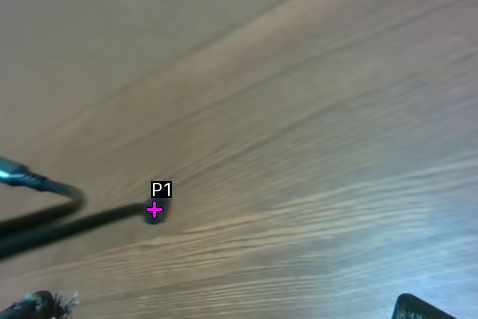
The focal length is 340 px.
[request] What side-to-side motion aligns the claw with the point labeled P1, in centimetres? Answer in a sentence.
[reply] The side-to-side move that centers the gripper on the point labeled P1 is 12.2 cm left.
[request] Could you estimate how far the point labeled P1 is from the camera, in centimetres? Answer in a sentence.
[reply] The photo places the point labeled P1 at a depth of 52.3 cm.
